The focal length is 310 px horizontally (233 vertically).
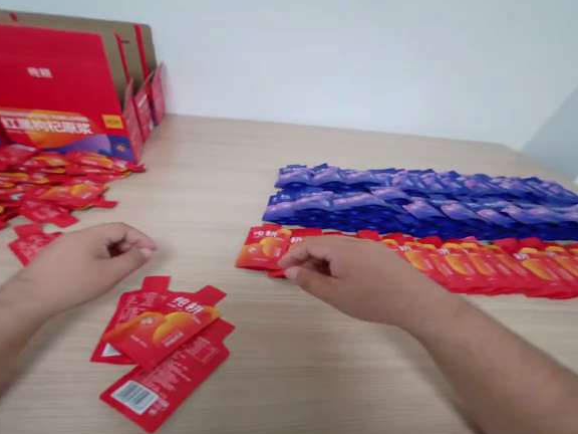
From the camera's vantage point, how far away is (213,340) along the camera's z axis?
305 mm

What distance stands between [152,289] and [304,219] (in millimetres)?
275

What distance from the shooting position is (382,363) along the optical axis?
11.99 inches

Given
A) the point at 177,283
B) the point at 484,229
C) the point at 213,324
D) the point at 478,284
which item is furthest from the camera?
the point at 484,229

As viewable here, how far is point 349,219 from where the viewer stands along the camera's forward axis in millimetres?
516

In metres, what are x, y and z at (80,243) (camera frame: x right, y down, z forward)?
(-0.186, 0.031, 0.264)

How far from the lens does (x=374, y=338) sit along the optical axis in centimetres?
33.4

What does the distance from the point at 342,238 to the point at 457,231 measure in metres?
0.33

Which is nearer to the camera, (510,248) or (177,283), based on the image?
(177,283)

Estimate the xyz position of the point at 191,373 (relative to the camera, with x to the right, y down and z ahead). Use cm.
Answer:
(-9.2, 19.4, 26.5)

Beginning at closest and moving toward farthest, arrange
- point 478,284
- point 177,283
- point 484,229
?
1. point 177,283
2. point 478,284
3. point 484,229

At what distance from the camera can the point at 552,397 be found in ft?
0.64

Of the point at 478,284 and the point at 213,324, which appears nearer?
the point at 213,324

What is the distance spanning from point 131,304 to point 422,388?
322 mm

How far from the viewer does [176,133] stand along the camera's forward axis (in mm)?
895

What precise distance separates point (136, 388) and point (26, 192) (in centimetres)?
46.0

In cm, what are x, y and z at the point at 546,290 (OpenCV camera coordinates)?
(34.7, 13.5, 43.4)

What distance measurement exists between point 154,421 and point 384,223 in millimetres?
435

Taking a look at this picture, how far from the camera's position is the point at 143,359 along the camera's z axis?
26.1cm

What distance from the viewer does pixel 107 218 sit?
0.48 metres

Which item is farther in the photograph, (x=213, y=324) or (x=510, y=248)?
(x=510, y=248)

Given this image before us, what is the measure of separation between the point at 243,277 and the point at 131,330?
156mm

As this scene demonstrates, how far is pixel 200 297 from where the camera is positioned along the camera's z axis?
355 millimetres
